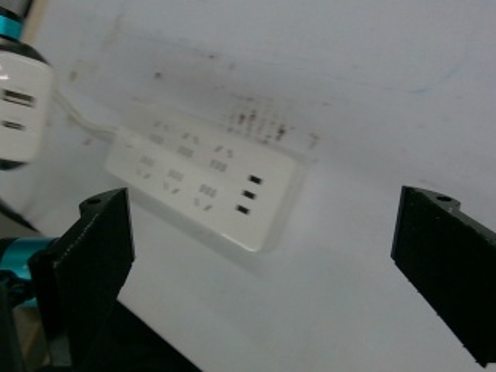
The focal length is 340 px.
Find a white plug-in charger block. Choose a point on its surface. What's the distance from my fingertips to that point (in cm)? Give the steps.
Where the fingertips would meet: pixel (253, 205), depth ≈ 11.2 cm
White plug-in charger block: pixel (14, 95), depth ≈ 16.8 cm
Ahead = object depth − fingertip depth = 16.8 − 11.2 = 5.6 cm
Right of the fingertips ≈ -11.6 cm
Down from the fingertips ≈ -5.2 cm
Distance = √(ahead² + right² + down²) = √(5.6² + (-11.6)² + (-5.2)²) = 13.9 cm
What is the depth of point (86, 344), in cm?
7.3
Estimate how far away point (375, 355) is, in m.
0.26
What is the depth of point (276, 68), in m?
0.33
